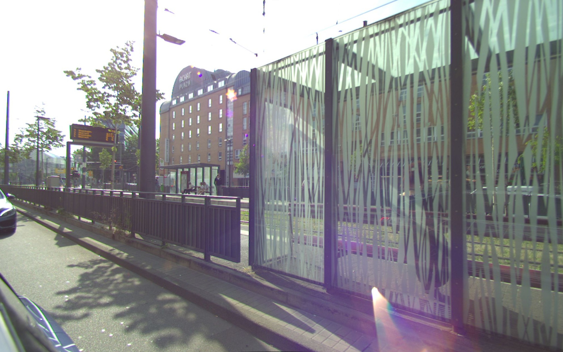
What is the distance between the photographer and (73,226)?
9.11m

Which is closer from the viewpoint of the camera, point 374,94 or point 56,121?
point 374,94

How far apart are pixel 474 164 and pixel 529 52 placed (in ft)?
2.61

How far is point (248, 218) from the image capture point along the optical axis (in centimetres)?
1271

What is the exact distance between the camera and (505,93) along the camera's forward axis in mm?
2103

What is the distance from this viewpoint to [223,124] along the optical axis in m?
57.3

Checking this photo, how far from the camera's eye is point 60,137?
17714 millimetres

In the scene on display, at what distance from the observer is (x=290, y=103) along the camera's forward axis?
137 inches

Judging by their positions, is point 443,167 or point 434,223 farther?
point 434,223

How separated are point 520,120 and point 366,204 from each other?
1.34 m

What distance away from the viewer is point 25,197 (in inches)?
667

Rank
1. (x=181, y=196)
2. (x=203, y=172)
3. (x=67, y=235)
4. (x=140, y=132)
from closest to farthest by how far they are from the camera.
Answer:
(x=181, y=196) → (x=140, y=132) → (x=67, y=235) → (x=203, y=172)

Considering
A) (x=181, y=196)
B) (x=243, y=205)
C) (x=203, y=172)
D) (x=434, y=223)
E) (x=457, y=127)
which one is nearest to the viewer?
(x=457, y=127)

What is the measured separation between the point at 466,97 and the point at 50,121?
21467 mm

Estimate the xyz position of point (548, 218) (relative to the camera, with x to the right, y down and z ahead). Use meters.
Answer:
(1.89, 0.29, 2.04)

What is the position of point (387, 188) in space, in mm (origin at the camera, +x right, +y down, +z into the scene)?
(1045, 121, 2778)

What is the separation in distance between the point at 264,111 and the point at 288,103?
48 cm

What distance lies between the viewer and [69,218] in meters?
9.72

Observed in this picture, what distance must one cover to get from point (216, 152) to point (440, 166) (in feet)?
190

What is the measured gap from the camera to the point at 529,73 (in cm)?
204

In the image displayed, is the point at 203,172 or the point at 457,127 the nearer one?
the point at 457,127

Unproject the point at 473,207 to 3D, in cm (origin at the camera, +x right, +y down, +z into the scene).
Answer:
(151, 24, 226)

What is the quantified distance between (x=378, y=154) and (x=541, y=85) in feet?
3.97
